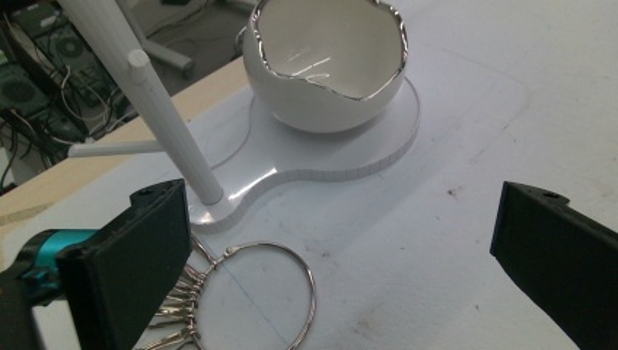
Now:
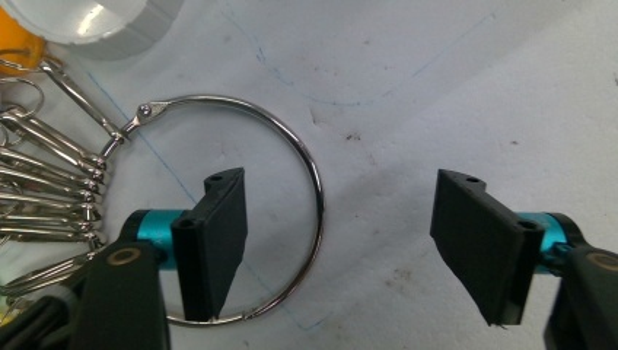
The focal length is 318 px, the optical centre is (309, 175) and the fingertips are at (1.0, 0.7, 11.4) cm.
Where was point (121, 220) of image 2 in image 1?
[206, 312]
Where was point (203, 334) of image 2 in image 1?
out of view
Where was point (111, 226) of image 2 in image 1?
[201, 315]
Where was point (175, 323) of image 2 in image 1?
out of view
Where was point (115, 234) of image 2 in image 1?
[202, 319]
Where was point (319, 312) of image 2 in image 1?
out of view
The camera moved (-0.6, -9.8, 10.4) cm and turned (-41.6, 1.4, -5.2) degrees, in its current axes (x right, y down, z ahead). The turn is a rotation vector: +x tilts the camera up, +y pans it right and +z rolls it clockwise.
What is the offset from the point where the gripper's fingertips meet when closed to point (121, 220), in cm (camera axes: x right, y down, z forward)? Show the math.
In image 1: (206, 312)
Lens distortion: small
With the camera's turn undone = (206, 312) rotated by (41.6, -1.4, 5.2) degrees = (199, 60)
Parallax in y = 60 - 220 = -160 px
Pixels from centre = 60 - 175 = -115 px
Depth = (focal length × move down - pixels from centre × move ahead) / parallax = (318 × (-9.8) - (-115) × 10.4) / (-160) = (-3116.4 - (-1196)) / (-160) = -1920.4 / (-160) = 12.0 cm
Right of the camera = (x - centre x) × depth / focal length = (121 - 309) × 12.0 / 318 = -7.1 cm
Down from the camera = (y - centre y) × depth / focal length = (220 - 175) × 12.0 / 318 = 1.7 cm
From the fingertips = (right, down, depth) - fingertips = (-7.1, 1.7, 12.0) - (1.0, 0.7, 11.4) = (-8.1, 1.0, 0.6) cm
Would the fingertips close on that exact spot? no
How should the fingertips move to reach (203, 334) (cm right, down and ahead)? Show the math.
In image 1: out of view, so can't triangulate
Estimated depth ≈ 12.2 cm
Right of the camera = (x - centre x) × depth / focal length = (203 - 309) × 12.2 / 318 = -4.1 cm
Down from the camera = (y - centre y) × depth / focal length = (334 - 175) × 12.2 / 318 = 6.1 cm
From the fingertips = (right, down, depth) - fingertips = (-4.1, 6.1, 12.2) - (1.0, 0.7, 11.4) = (-5.1, 5.4, 0.8) cm
Would the fingertips close on that exact spot? no
